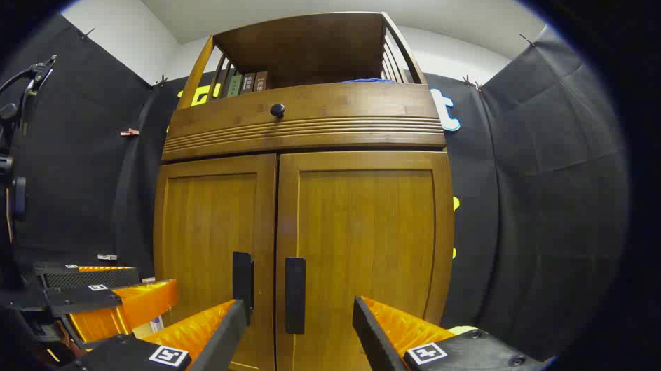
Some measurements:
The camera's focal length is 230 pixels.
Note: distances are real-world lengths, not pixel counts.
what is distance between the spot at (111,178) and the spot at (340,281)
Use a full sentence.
The distance of the spot at (111,178) from the spot at (340,281) is about 1076 mm.

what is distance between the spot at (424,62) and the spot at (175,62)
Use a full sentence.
The distance of the spot at (424,62) from the spot at (175,62) is about 2130 mm.

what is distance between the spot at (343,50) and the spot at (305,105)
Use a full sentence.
The distance of the spot at (343,50) from the spot at (305,105) is about 491 mm.

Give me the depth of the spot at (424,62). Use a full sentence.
The z-distance from the camera to the spot at (424,62) is 1121 mm.

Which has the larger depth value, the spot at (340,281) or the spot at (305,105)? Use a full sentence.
Of the spot at (340,281) and the spot at (305,105), the one farther from the camera is the spot at (305,105).

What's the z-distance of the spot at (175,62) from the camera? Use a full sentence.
The spot at (175,62) lies at roughly 1469 mm from the camera.

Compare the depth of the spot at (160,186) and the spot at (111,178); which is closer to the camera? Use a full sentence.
Between the spot at (111,178) and the spot at (160,186), the nearer to the camera turns out to be the spot at (160,186).

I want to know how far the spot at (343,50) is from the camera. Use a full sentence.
Along the camera's viewing axis, the spot at (343,50) is 667 mm out.

